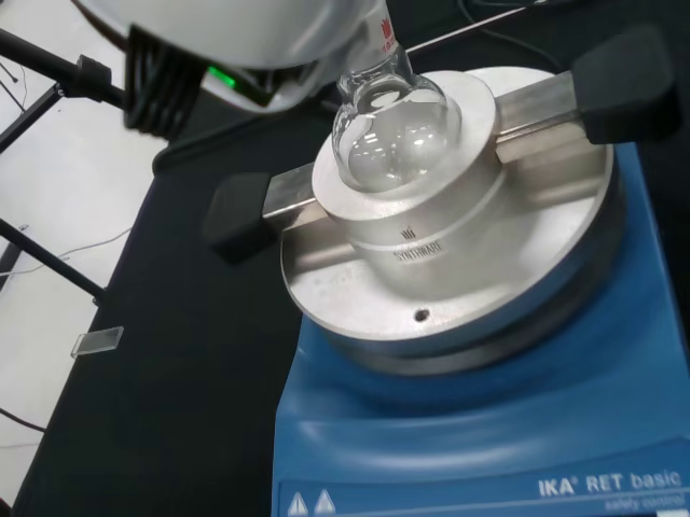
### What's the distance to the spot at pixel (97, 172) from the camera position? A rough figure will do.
Around 248 centimetres.

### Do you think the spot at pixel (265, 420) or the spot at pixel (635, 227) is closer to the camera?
Should be the spot at pixel (635, 227).

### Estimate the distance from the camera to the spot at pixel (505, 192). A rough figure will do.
The camera is 24 centimetres from the spot at pixel (505, 192).

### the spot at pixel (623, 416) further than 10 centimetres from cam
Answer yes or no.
Yes

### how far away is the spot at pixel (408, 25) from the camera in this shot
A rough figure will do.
Close to 54 centimetres.

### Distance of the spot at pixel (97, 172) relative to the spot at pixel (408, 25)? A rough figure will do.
I get 218 centimetres.

